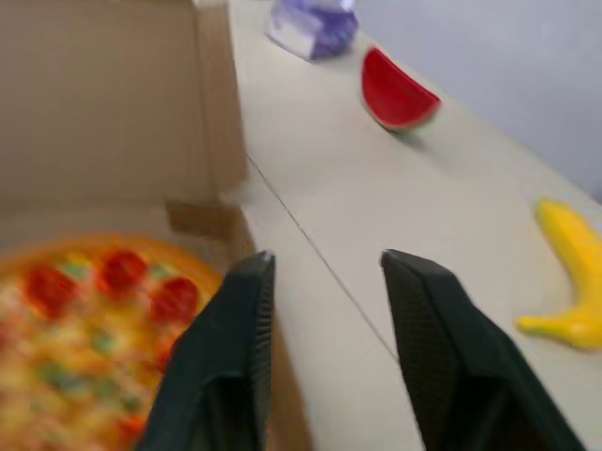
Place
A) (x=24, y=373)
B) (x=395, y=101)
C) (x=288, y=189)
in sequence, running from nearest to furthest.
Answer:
(x=24, y=373), (x=288, y=189), (x=395, y=101)

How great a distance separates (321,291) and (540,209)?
0.932 ft

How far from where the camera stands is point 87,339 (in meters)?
0.190

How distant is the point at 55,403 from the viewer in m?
0.169

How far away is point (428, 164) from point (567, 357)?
23.3 cm

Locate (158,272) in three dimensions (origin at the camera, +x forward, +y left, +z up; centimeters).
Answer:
(22.0, 8.4, -2.6)

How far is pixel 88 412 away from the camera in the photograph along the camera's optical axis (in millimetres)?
170

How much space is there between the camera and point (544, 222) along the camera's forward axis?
1.262ft

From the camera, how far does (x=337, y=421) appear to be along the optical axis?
0.202m

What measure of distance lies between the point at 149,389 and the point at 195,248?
0.101 meters

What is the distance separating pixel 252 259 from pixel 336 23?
1.771 ft

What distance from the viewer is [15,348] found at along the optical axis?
180 millimetres

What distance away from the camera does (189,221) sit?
258 millimetres

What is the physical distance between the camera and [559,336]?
27.7cm

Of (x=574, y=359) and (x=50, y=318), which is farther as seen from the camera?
(x=574, y=359)

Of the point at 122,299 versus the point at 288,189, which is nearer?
the point at 122,299

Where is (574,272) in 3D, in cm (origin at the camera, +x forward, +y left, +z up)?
(33.8, -25.3, -4.1)

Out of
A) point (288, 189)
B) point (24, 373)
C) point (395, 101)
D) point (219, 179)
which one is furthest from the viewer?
point (395, 101)

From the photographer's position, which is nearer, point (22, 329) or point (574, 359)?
point (22, 329)

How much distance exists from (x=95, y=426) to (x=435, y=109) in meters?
0.394

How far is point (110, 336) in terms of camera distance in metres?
0.193

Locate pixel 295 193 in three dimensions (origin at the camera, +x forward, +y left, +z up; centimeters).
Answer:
(33.4, 0.4, 3.2)

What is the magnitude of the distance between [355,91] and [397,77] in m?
0.096
